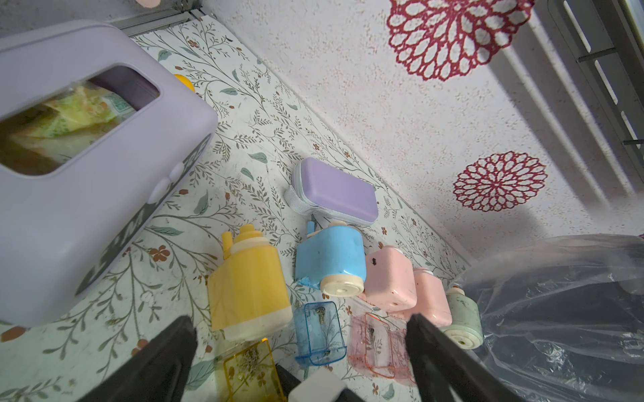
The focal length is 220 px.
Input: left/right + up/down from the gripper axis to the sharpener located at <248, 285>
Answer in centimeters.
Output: 4.3 centimeters to the left and 4.2 centimeters down
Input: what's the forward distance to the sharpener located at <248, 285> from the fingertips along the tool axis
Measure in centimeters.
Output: ~6.1 centimeters
